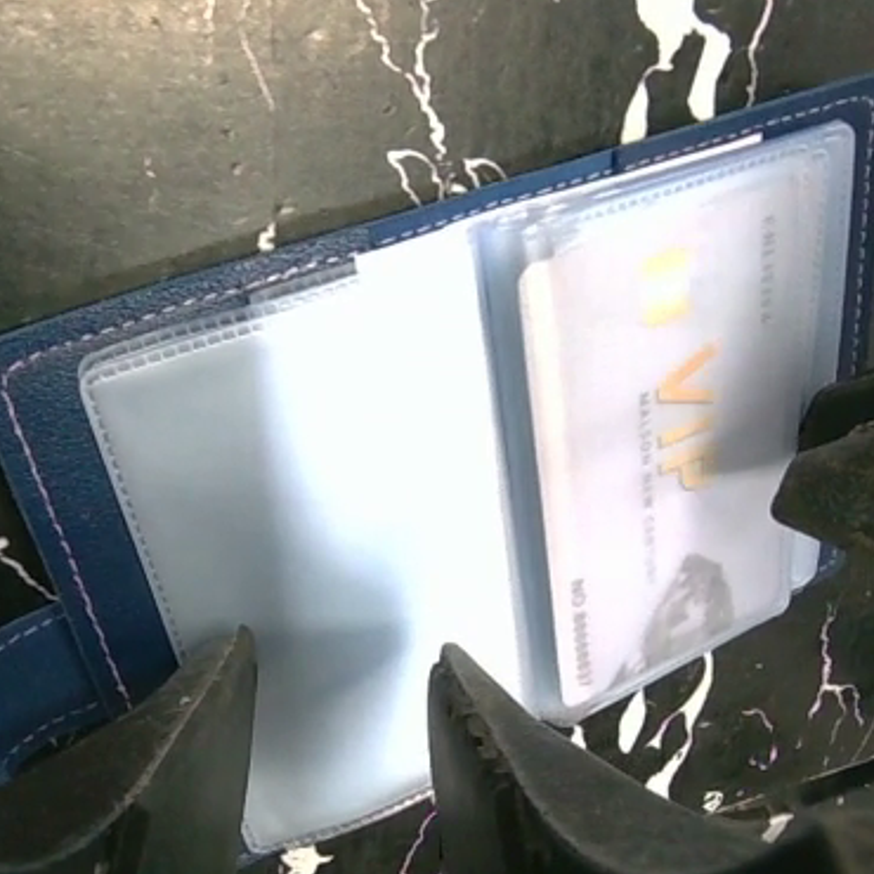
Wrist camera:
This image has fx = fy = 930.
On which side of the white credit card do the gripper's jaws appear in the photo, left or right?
left
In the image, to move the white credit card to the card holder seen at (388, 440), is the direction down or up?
down
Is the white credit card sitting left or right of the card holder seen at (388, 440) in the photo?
right
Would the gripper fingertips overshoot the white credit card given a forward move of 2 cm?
no
